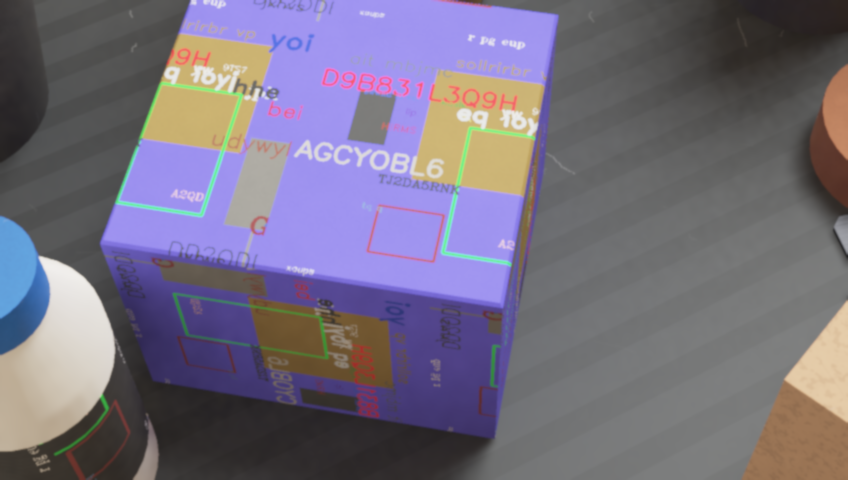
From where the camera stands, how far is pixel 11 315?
0.303 metres

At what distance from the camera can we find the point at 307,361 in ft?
1.235

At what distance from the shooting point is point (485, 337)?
34.7 cm

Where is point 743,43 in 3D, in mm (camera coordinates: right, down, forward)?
(105, -65, 470)

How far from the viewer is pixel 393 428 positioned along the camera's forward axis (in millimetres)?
397

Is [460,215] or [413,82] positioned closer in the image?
[460,215]

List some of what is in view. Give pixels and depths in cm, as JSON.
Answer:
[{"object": "box", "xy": [339, 204], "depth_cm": 34.9}]

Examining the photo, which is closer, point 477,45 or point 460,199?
point 460,199

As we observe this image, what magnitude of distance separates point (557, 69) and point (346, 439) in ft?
0.480

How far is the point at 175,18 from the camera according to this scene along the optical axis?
0.480 m

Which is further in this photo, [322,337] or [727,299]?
[727,299]

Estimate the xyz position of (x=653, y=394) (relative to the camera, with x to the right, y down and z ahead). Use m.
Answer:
(0.065, 0.043, 0.402)

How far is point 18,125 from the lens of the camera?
443mm

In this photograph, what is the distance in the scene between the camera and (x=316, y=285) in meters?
0.341

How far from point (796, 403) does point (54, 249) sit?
27.3cm

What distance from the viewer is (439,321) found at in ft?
1.130

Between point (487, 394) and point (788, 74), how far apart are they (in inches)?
6.51

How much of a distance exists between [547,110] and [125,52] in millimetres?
152
